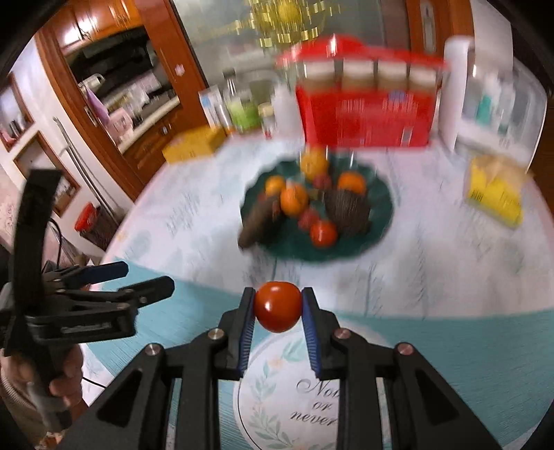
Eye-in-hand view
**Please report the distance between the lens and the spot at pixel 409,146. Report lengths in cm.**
Approximately 36.1 cm.

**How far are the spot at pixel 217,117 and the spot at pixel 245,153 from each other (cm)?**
Approximately 21.0 cm.

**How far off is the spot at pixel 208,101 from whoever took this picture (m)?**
Approximately 0.513 m.

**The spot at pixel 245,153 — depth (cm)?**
Approximately 47.6 cm.

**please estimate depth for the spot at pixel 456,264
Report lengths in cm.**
Approximately 21.9 cm.

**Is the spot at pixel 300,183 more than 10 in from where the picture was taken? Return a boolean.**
True

